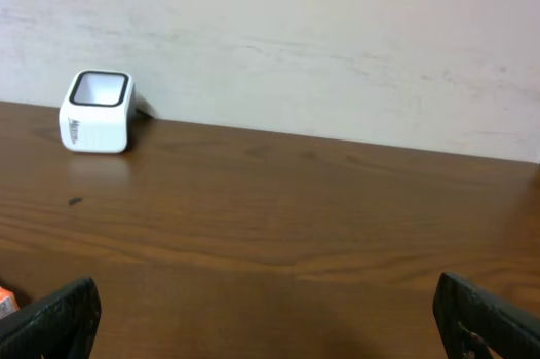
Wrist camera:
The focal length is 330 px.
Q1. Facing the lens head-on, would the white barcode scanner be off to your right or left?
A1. right

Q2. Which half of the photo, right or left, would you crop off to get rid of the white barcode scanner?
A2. left

